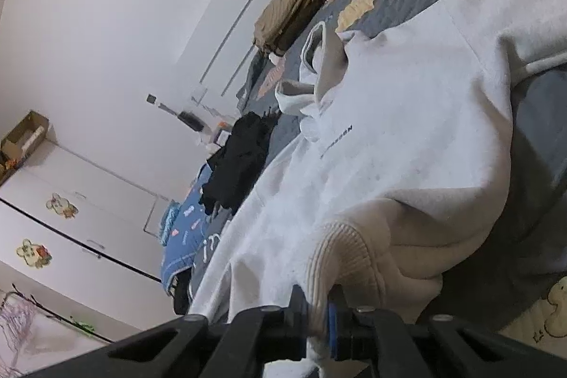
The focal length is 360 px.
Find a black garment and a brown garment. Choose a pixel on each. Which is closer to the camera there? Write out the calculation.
Black garment: at (235, 165), depth ≈ 96.2 cm
Brown garment: at (288, 13), depth ≈ 142.6 cm
Depths: 96.2 < 142.6
Answer: black garment
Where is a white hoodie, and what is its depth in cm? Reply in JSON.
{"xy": [383, 152], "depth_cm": 42.4}
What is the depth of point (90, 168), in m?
2.41
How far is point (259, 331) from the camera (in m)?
0.09
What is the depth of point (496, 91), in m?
0.28
